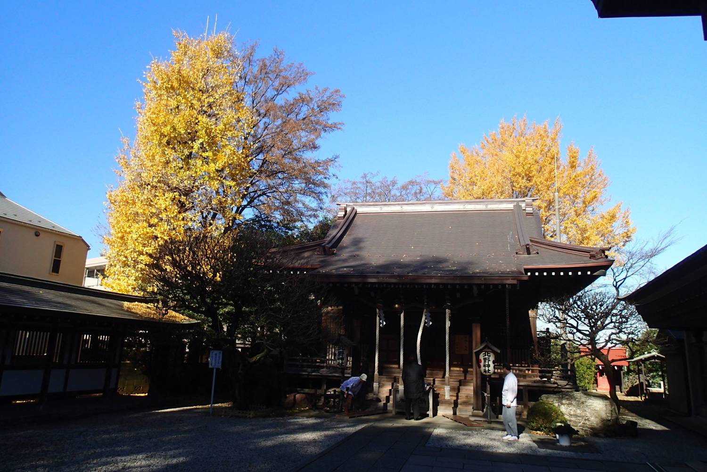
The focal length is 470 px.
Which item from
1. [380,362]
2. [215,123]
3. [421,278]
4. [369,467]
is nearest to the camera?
[369,467]

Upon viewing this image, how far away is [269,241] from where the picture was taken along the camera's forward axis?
1430cm

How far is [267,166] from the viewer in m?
21.9

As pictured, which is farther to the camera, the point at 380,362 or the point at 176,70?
the point at 176,70

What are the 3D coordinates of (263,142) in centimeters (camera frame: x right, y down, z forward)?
(-413, -429, 2166)

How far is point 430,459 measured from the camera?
25.1 ft

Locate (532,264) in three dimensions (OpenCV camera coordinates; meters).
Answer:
(5.11, 0.82, 13.43)

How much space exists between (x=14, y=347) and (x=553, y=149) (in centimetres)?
2563

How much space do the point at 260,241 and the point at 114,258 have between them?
690cm

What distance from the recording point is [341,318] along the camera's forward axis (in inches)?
624

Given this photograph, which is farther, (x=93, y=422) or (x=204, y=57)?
(x=204, y=57)

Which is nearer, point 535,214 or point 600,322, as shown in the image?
point 600,322

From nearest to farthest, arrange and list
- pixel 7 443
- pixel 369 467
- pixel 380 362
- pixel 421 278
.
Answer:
pixel 369 467, pixel 7 443, pixel 421 278, pixel 380 362

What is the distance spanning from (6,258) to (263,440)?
67.3 ft

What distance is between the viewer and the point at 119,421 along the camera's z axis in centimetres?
1100

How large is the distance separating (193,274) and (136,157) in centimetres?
781

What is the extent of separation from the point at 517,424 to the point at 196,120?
1497cm

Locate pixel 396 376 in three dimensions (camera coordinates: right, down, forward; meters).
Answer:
(1.37, 4.51, 15.14)

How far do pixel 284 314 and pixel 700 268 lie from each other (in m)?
9.23

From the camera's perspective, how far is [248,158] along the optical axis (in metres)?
18.7

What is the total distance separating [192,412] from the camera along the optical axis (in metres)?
12.8

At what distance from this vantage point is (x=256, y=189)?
21.5 meters

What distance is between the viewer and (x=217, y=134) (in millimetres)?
17703
